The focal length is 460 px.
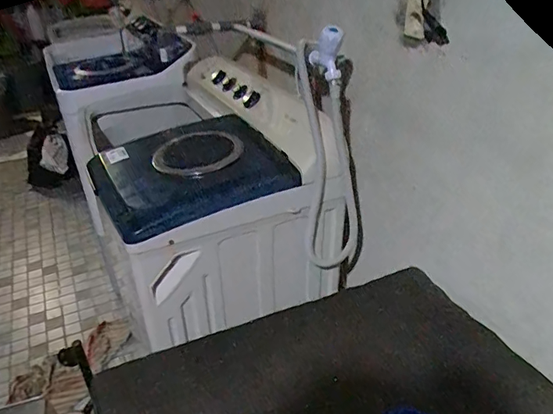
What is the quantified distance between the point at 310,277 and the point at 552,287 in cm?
53.7

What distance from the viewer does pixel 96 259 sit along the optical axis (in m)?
2.46

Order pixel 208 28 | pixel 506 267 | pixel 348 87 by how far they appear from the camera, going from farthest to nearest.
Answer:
pixel 208 28 → pixel 348 87 → pixel 506 267

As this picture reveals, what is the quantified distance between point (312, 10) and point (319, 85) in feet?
0.84

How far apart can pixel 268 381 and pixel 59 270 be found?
1.97 meters

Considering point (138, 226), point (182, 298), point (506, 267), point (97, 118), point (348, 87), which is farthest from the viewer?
point (97, 118)

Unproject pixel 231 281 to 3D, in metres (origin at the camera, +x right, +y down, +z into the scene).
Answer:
(-0.100, 0.167, 1.022)

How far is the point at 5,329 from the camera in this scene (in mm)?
2093

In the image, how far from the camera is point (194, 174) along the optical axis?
3.216ft

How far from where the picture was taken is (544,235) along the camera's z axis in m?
0.73

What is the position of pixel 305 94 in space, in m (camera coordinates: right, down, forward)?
(0.066, -0.257, 1.046)

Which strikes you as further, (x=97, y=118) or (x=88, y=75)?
(x=88, y=75)

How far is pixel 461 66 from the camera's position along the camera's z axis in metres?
0.79

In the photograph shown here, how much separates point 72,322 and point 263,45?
1485mm

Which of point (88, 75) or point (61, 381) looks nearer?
point (61, 381)

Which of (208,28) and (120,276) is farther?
(120,276)

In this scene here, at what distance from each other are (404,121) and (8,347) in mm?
1850

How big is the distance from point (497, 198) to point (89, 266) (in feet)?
6.96

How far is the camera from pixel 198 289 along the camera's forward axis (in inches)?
39.52

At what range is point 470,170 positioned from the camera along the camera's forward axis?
82.6 centimetres

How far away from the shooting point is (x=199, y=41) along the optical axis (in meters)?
1.53

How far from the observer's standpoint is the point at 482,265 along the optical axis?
0.87m

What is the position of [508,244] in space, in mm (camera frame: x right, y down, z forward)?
(401, 64, 796)
